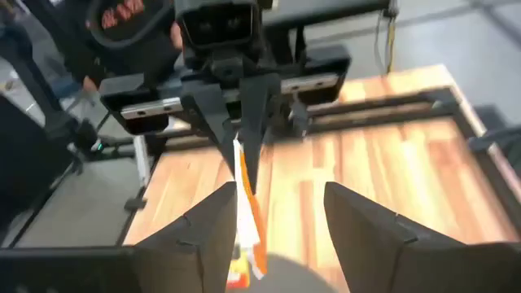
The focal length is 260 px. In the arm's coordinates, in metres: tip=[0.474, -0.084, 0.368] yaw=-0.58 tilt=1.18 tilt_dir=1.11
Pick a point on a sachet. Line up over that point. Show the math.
Sachet: pixel (247, 213)
Going straight down, the gripper lands: below the picture
Error right in the picture ~ -0.025 m
Error up in the picture ~ 0.011 m
Picture right, in the arm's axes = (cos(yaw), sin(yaw)) = (cos(-0.58), sin(-0.58)) = (0.836, -0.548)
Picture up, in the arm's axes = (-sin(yaw), cos(yaw)) = (0.548, 0.836)
Move = error right * picture right + error up * picture up = -0.025 * (0.836, -0.548) + 0.011 * (0.548, 0.836) = (-0.015, 0.023) m
Target = tip + move = (0.474, -0.084) + (-0.015, 0.023) = (0.459, -0.061) m
Length of the move = sqrt((-0.015)**2 + 0.023**2) = 0.027 m
Lined up to begin with (within 0.02 m)? 0.027 >= 0.02, so no
